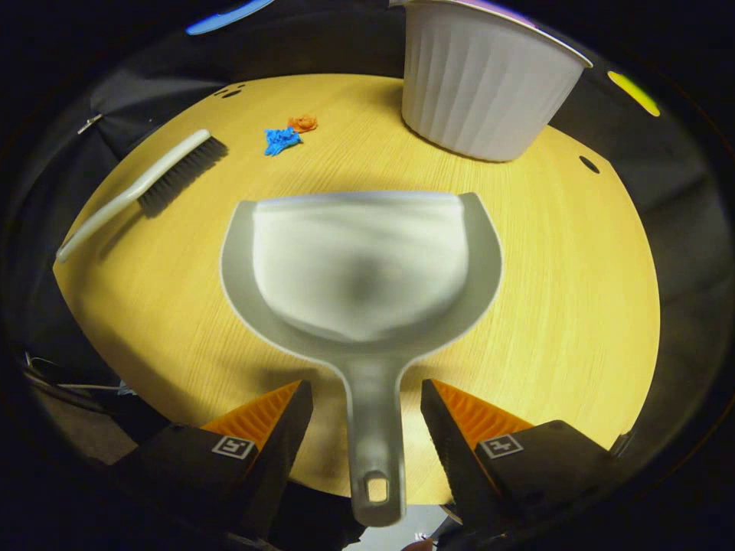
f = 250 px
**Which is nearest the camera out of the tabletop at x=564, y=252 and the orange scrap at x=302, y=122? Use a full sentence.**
Between the orange scrap at x=302, y=122 and the tabletop at x=564, y=252, the nearer to the camera turns out to be the tabletop.

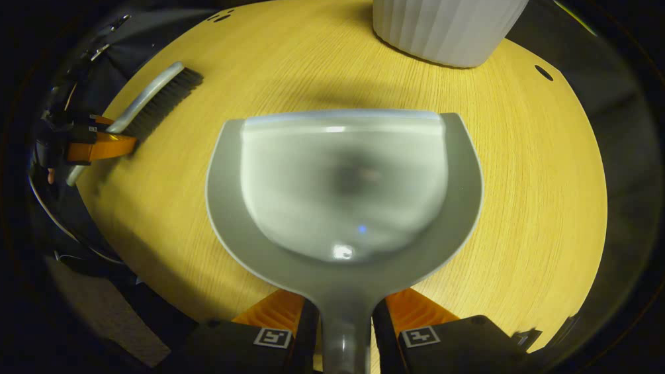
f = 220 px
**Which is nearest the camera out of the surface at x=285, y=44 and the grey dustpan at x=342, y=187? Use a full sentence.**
Between the grey dustpan at x=342, y=187 and the surface at x=285, y=44, the nearer to the camera turns out to be the grey dustpan at x=342, y=187.

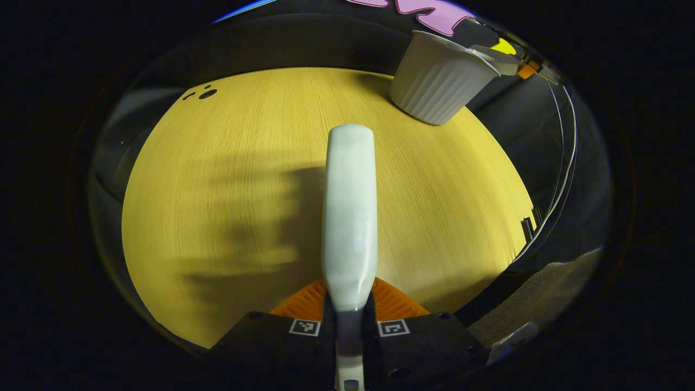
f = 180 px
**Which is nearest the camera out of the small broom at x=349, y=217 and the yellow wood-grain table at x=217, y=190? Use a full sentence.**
Between the yellow wood-grain table at x=217, y=190 and the small broom at x=349, y=217, the nearer to the camera turns out to be the small broom.

